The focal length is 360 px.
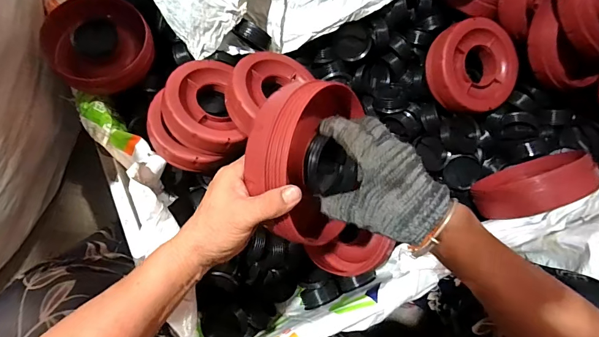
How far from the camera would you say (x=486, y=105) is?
635mm

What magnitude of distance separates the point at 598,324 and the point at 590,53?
1.656 ft

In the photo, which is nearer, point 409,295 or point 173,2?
point 409,295

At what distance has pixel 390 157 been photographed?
0.300 meters

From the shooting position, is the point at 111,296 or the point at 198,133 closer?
the point at 111,296

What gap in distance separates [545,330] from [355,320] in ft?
0.915

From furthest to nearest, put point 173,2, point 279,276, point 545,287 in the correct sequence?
point 279,276 > point 173,2 > point 545,287

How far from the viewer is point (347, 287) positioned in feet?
2.057

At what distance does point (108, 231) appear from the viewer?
21.92 inches

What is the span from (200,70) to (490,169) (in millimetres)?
554

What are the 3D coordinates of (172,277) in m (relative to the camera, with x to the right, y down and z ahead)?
(-0.108, 0.093, 0.306)

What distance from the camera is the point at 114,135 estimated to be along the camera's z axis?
1.898 ft

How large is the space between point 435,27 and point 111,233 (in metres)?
0.686

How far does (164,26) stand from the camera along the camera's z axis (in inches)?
24.86

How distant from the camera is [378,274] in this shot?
0.657 meters

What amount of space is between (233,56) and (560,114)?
2.129 feet

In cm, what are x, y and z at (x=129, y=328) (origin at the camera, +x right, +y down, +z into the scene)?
(-13.9, 13.0, 29.3)

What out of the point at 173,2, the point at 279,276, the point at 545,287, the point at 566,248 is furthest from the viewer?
the point at 279,276

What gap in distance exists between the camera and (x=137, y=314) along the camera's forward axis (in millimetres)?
295

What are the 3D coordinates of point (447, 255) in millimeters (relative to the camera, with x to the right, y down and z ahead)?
(124, 73, 300)

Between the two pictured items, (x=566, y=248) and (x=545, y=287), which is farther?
(x=566, y=248)

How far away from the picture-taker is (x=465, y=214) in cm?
31.3

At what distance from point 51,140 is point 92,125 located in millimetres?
156
